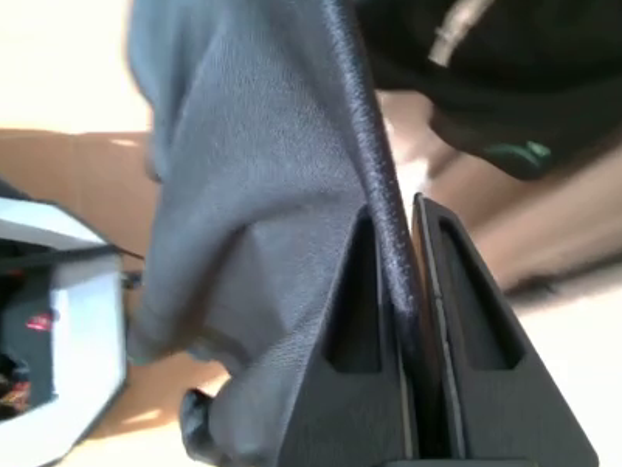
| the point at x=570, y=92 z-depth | 0.58 meters |
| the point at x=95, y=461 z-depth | 1.06 meters |
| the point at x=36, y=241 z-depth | 0.92 meters |
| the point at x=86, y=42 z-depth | 1.34 meters |
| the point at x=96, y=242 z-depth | 0.94 meters |
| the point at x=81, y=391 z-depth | 0.89 meters |
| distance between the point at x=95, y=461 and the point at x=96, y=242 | 0.47 meters |
